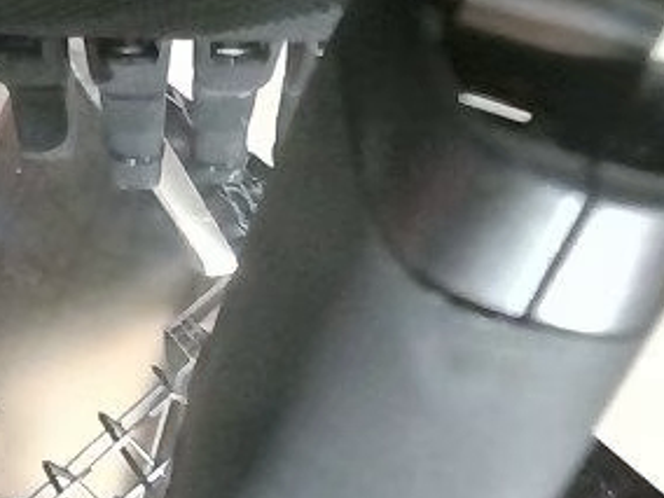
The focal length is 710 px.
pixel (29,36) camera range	10 centimeters
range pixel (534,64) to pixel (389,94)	1 centimeter
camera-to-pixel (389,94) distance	5 centimeters
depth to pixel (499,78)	5 centimeters
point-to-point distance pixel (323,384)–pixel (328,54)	3 centimeters
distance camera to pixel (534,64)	5 centimeters
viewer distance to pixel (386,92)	5 centimeters
